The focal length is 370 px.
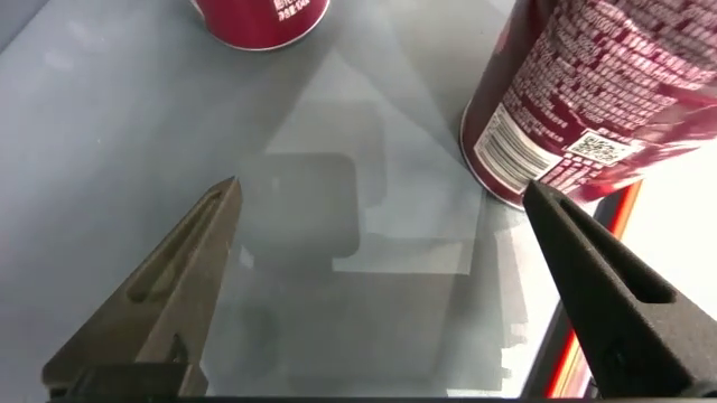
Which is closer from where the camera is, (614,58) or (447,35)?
(614,58)

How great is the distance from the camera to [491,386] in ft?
0.452

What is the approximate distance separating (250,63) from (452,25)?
103 millimetres

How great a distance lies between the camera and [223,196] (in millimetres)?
111

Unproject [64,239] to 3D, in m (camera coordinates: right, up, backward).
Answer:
(-0.134, -0.014, -0.173)

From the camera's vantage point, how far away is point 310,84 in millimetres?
182

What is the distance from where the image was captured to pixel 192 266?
0.288 feet

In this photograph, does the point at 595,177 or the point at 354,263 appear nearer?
the point at 595,177

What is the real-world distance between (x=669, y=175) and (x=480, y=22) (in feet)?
0.353

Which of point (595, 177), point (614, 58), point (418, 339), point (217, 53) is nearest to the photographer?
point (614, 58)

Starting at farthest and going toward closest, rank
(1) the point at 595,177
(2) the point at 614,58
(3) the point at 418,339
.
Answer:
1. (3) the point at 418,339
2. (1) the point at 595,177
3. (2) the point at 614,58

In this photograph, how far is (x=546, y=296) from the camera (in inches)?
5.66

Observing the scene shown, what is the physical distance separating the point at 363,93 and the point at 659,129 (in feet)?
0.388

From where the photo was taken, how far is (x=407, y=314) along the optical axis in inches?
5.85

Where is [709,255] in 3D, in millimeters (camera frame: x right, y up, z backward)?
(139, -18, -143)

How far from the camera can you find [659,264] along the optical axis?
0.143 metres

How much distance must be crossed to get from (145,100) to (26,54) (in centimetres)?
8.1

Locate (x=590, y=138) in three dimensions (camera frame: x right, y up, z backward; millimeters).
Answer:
(64, 19, -100)

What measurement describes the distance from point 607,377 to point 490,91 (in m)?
0.088

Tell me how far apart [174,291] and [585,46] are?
4.11 inches

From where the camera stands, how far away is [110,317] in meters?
0.073

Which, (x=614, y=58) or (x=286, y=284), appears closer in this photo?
(x=614, y=58)

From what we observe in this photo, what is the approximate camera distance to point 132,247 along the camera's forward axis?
0.169 meters
